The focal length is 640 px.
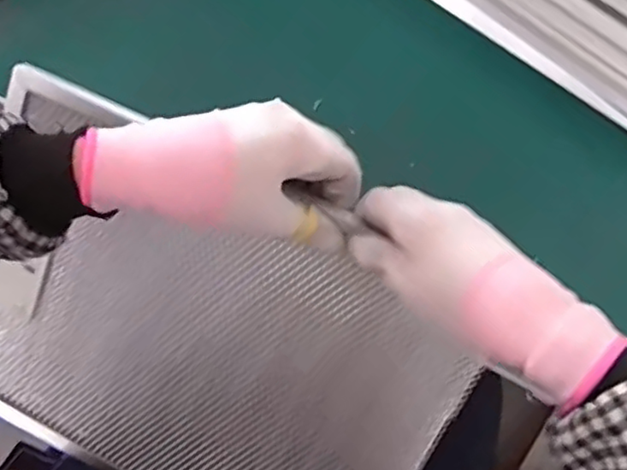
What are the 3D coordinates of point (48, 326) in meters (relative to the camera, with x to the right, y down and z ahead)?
(-0.189, 0.066, 0.472)

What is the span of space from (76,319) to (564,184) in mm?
459

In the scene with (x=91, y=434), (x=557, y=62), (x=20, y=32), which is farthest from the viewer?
(x=20, y=32)

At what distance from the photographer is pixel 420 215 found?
1.164 feet

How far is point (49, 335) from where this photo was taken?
1.552ft

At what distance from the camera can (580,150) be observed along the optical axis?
614mm

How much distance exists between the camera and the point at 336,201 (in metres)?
0.393

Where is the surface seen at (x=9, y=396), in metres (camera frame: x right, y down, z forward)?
(-0.226, 0.121, 0.495)

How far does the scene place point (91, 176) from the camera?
0.323 m

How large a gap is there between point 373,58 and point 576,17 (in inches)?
7.95

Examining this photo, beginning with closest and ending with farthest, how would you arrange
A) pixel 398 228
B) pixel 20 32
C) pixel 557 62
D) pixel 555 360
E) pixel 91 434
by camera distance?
pixel 555 360 → pixel 398 228 → pixel 91 434 → pixel 557 62 → pixel 20 32

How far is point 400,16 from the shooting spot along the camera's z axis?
642 millimetres

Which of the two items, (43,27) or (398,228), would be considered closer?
(398,228)

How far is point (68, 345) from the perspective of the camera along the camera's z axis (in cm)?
47.5

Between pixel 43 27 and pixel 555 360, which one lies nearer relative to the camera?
pixel 555 360

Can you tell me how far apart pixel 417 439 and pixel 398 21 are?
411 millimetres

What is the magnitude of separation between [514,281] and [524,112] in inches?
14.12

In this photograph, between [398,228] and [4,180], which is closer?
[4,180]

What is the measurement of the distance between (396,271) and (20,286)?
27.1 centimetres

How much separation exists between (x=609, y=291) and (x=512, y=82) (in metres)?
0.223

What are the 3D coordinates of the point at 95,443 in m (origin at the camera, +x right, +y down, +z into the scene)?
(-0.160, 0.153, 0.486)

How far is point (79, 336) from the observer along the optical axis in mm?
473

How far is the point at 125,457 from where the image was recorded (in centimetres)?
48.3
